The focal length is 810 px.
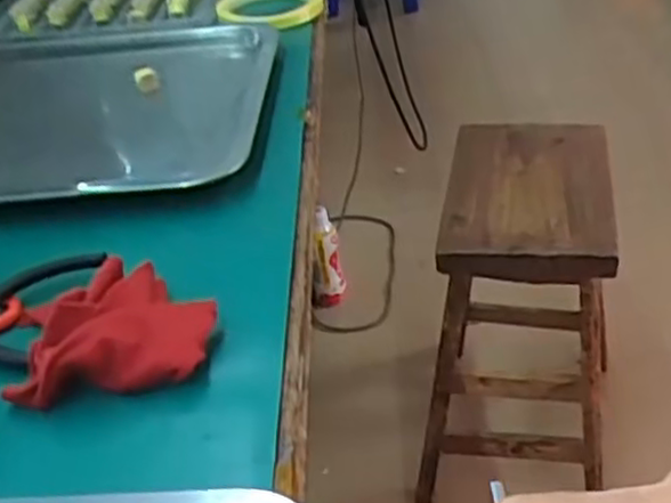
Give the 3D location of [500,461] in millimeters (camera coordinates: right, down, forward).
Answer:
(229, 292, 1103)

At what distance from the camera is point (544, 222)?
0.934m

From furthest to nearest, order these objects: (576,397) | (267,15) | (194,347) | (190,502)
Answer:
1. (576,397)
2. (267,15)
3. (194,347)
4. (190,502)

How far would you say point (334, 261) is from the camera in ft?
4.800

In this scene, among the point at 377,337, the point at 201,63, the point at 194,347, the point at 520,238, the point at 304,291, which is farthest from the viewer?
the point at 377,337

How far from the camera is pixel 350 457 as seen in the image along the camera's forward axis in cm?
122.9

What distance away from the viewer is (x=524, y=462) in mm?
1096

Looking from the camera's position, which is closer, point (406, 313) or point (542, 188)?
point (542, 188)

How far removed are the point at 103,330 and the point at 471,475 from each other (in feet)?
2.774

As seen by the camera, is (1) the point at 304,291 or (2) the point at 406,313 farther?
(2) the point at 406,313

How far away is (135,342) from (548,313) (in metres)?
1.012

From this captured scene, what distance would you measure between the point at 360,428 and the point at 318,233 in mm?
359

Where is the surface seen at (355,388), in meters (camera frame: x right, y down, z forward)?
(0.034, 0.231, 1.358)

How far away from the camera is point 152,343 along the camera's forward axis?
371 mm

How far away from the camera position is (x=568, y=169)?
1.037 metres

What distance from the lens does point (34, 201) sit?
0.498 meters

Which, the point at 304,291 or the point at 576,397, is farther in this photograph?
the point at 576,397

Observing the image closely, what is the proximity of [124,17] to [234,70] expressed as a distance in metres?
0.145

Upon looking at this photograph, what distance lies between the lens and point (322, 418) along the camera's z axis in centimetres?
131.3

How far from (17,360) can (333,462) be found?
0.893 m

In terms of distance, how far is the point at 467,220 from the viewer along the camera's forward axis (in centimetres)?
94.7

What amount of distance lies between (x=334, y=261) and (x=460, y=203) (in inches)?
21.00

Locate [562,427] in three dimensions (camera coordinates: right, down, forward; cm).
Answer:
(30.6, 23.7, 106.8)
